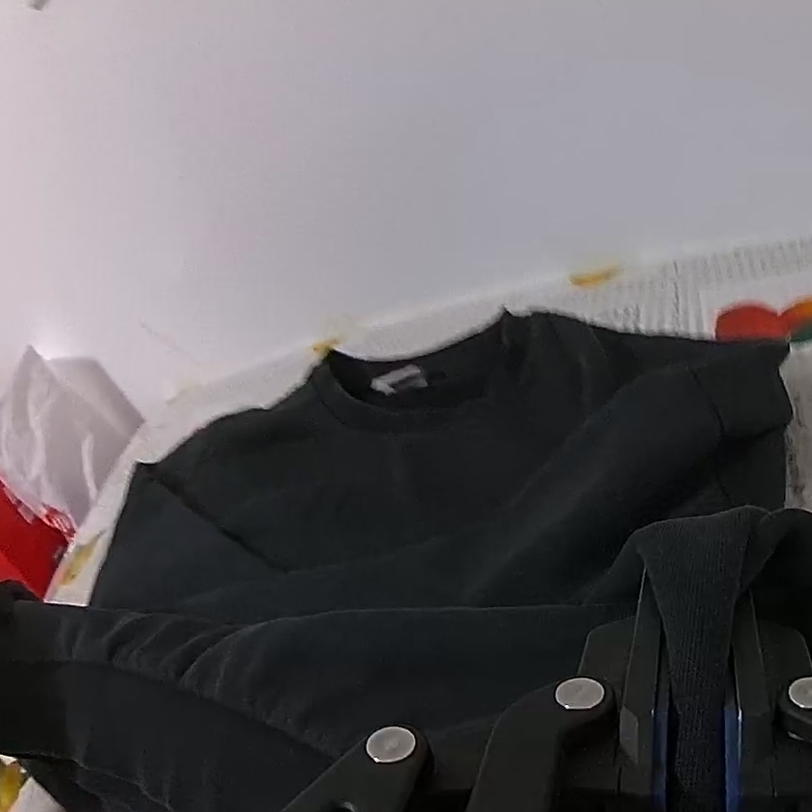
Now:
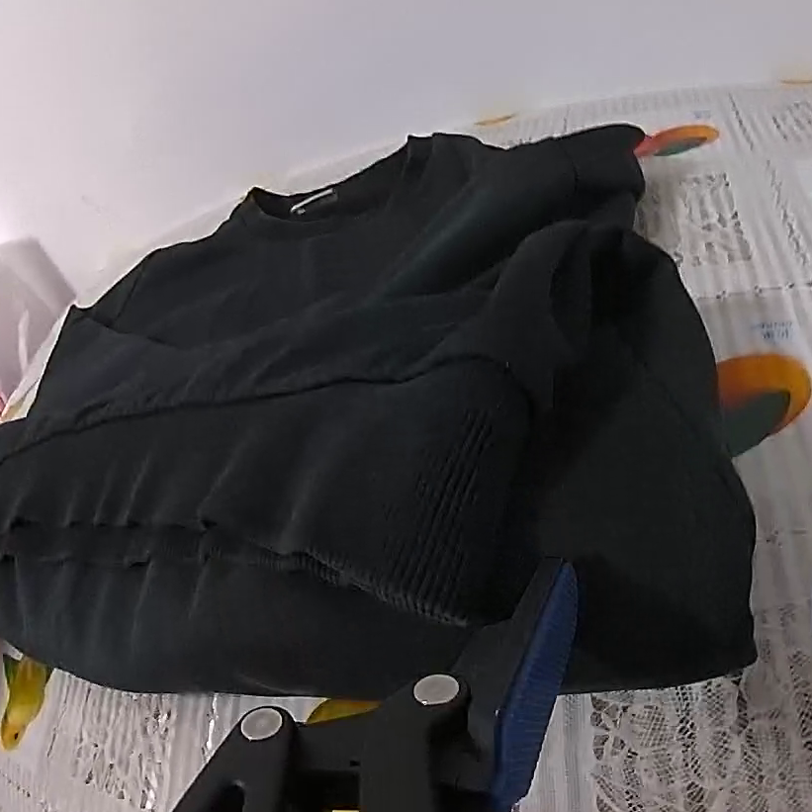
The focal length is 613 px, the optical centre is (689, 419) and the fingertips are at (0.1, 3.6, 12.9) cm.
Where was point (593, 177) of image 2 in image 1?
[740, 423]
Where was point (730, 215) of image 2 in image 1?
out of view
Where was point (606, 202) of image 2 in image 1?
[754, 447]
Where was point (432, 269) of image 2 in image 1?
[561, 546]
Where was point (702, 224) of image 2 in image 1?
out of view
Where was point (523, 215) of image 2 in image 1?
[662, 478]
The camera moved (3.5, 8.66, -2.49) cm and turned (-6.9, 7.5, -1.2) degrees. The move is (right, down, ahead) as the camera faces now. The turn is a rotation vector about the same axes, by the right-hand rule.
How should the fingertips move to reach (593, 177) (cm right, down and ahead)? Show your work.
Same point in image 1: (740, 423)
Lens distortion: too large to triangulate
Depth ≈ 28.6 cm
Right of the camera ≈ -4.8 cm
Down from the camera ≈ -12.1 cm
From the fingertips = (right, down, depth) - fingertips = (-4.8, -12.1, 28.6) - (0.1, 3.6, 12.9) = (-4.9, -15.7, 15.7) cm
Between the fingers? no
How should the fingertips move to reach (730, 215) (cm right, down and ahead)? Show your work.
Same point in image 1: out of view, so can't triangulate
Depth ≈ 31.1 cm
Right of the camera ≈ 2.1 cm
Down from the camera ≈ -10.8 cm
From the fingertips = (right, down, depth) - fingertips = (2.1, -10.8, 31.1) - (0.1, 3.6, 12.9) = (2.0, -14.4, 18.2) cm
Between the fingers? no
